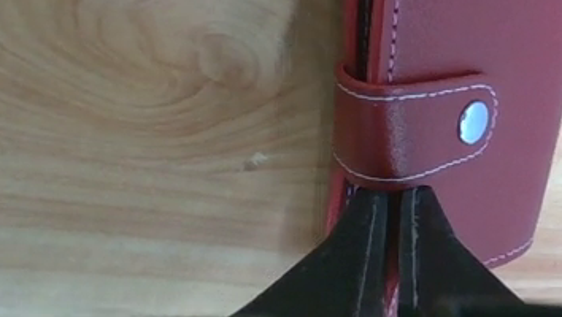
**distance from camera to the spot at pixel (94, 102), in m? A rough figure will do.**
Depth: 0.13 m.

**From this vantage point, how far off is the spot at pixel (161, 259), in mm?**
Depth: 155 mm.

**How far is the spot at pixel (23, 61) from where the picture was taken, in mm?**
It's about 122 mm away.

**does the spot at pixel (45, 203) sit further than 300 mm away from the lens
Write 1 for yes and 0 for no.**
0

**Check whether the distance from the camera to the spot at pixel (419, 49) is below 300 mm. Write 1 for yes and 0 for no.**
1

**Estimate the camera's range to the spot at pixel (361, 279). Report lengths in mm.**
Close to 93 mm.

